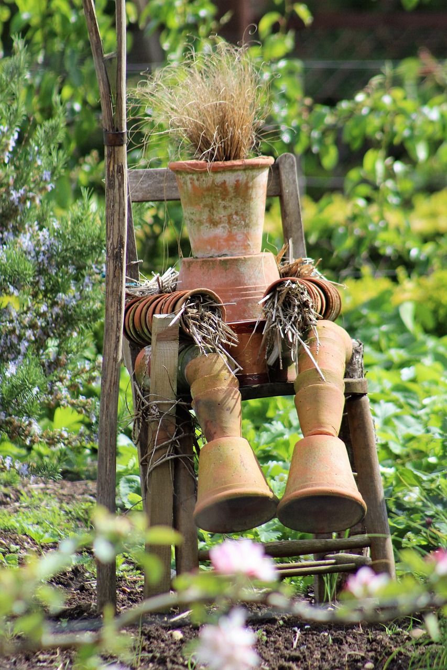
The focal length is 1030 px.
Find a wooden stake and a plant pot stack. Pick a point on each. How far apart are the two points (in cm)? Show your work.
Wooden stake: at (162, 440), depth: about 184.9 cm
Plant pot stack: at (229, 245), depth: about 195.6 cm
Offset across the image: about 38.2 cm
Depth offset = 195.6 - 184.9 = 10.7 cm
Total distance = sqrt(offset across the image^2 + depth offset^2) = sqrt(38.2^2 + 10.7^2) = 39.7 cm
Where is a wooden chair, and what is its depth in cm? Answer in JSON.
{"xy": [181, 469], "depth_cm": 186.1}
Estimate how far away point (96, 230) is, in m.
2.44
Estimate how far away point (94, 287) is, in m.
2.45
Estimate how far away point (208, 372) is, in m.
1.77
